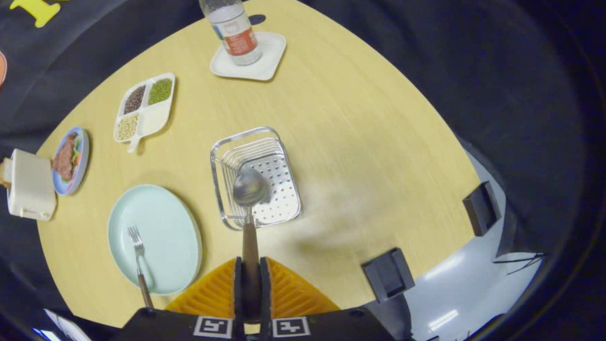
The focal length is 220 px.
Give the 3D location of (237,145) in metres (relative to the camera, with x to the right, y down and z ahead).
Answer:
(-0.095, -0.042, 0.309)

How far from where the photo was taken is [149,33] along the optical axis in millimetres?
444

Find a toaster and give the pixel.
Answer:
(29, 183)

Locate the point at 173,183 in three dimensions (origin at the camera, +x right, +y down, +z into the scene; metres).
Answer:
(-0.200, 0.024, 0.299)

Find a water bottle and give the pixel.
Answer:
(229, 26)

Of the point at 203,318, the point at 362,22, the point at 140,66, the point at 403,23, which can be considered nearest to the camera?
the point at 203,318

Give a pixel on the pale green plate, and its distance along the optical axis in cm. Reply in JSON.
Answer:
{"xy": [154, 238], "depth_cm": 26.7}

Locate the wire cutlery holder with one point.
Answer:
(279, 187)

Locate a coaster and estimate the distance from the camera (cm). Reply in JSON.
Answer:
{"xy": [266, 54], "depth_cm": 34.8}

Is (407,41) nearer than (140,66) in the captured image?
No

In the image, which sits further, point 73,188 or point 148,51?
point 148,51

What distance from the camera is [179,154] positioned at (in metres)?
0.31

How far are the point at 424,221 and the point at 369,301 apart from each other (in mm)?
140

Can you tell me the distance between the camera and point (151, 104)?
329 millimetres

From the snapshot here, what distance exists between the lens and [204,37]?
0.40m

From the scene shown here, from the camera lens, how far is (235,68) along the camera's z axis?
34.7 centimetres

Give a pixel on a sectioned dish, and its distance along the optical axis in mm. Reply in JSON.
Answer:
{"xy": [145, 106], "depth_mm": 328}

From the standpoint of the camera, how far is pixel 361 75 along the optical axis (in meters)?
0.33

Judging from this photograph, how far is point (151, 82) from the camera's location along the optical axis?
0.35m

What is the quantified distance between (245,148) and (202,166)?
0.271 feet

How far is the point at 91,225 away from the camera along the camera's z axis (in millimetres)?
281

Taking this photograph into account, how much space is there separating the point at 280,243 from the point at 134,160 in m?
0.31

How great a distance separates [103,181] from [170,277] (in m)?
0.28
